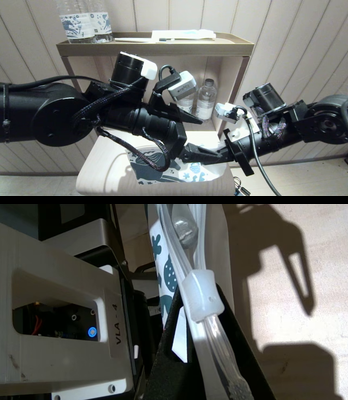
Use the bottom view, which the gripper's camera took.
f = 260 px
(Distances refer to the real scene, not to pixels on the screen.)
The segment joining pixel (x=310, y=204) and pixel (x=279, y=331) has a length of 0.11 m.
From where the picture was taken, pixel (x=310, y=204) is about 0.22 m away.
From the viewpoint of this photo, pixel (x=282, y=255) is 0.22 m away.
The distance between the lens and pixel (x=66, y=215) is 0.48 m.
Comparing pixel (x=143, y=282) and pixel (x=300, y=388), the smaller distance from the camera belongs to pixel (x=300, y=388).
